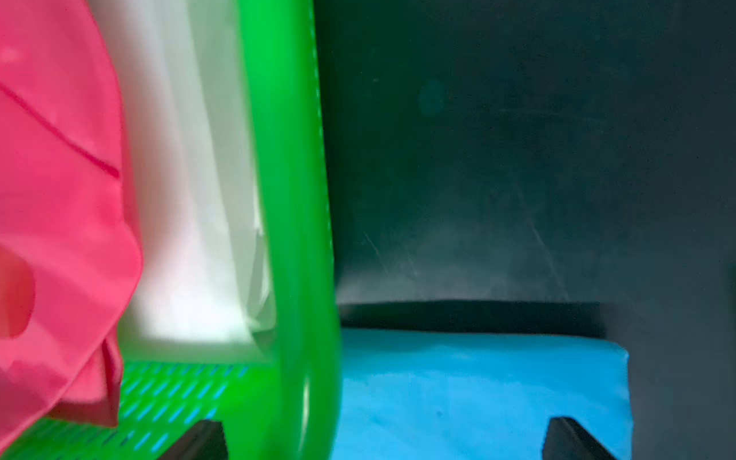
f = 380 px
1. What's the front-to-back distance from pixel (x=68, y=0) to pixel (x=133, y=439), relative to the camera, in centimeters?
2.3
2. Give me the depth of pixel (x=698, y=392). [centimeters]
15.8
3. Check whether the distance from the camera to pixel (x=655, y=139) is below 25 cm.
Yes
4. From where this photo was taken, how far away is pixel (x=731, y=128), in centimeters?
14.4
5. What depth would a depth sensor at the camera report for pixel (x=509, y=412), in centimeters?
15.2
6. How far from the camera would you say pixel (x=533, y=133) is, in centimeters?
16.1
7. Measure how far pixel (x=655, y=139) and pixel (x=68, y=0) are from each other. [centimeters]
22.2
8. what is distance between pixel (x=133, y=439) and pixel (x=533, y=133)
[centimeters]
20.3
